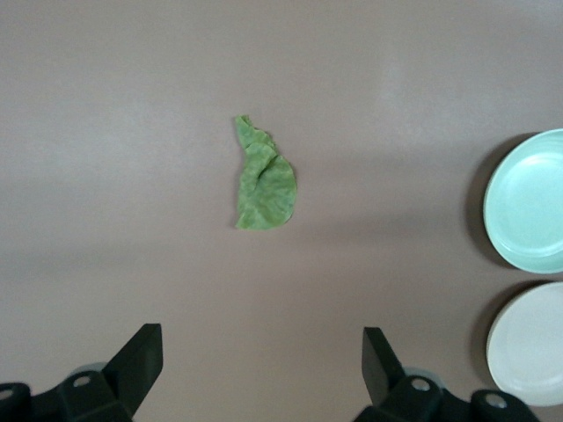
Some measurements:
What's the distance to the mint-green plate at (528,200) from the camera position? Around 47.2 centimetres.
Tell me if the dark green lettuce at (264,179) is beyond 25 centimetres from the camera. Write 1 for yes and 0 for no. 1
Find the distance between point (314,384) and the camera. Around 50.8 centimetres.
